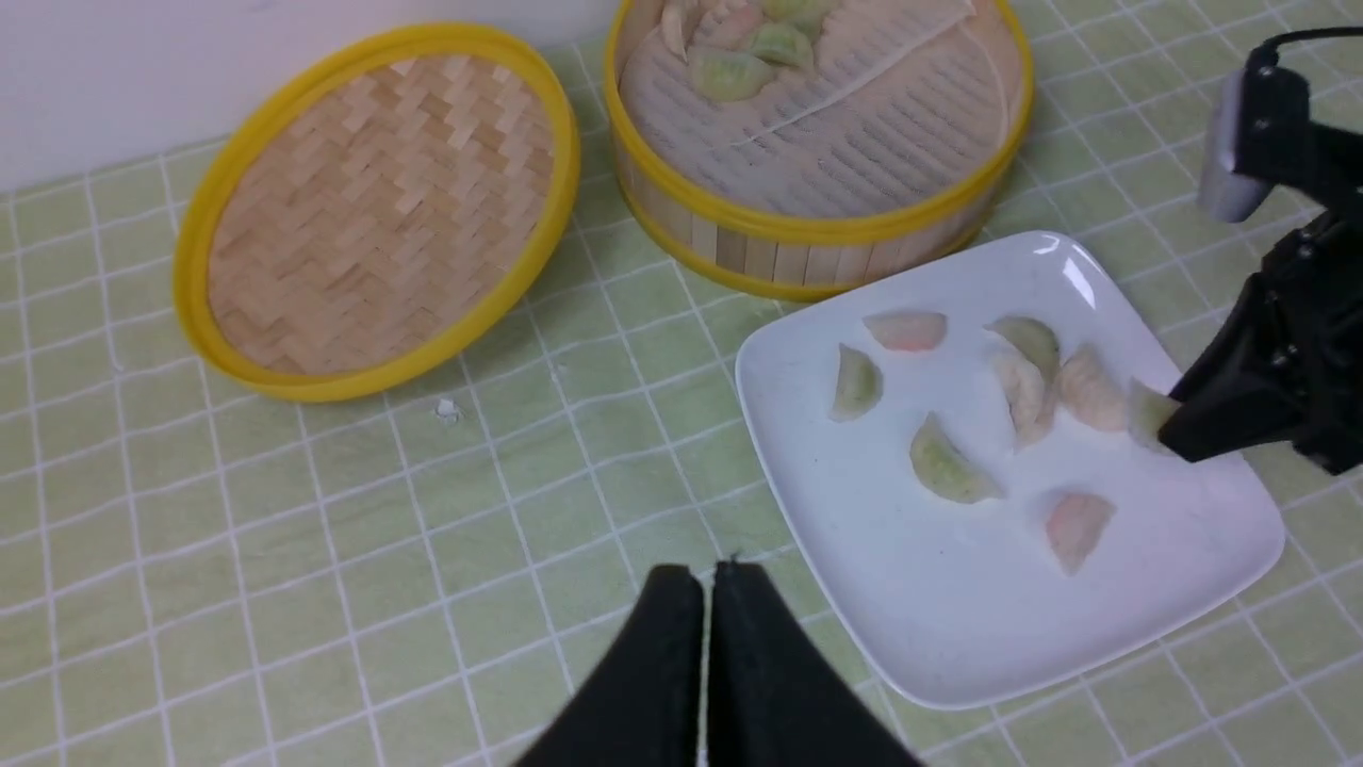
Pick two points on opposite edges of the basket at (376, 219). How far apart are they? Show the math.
Real size ≈ 25.9 cm
Edges: (201, 354), (554, 75)
Size in the image = √((554 - 201)² + (354 - 75)²) = 450 px
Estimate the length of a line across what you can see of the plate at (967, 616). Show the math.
Real size ≈ 23.8 cm
Edges: (910, 272), (1105, 661)
Size in the image = √((1105 - 910)² + (661 - 272)²) = 435 px
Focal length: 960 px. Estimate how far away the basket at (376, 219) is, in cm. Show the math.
Depth = focal length × real size / size in the image = 960 × 25.9 / 450 = 55.3 cm
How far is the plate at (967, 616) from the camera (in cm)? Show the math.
Depth = focal length × real size / size in the image = 960 × 23.8 / 435 = 52.5 cm
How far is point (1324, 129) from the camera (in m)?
0.359
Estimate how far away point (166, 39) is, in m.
0.587
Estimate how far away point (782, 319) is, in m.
0.551
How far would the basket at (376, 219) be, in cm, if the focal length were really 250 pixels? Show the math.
Depth = focal length × real size / size in the image = 250 × 25.9 / 450 = 14.4 cm
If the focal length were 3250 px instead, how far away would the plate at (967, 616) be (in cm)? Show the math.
Depth = focal length × real size / size in the image = 3250 × 23.8 / 435 = 177.8 cm
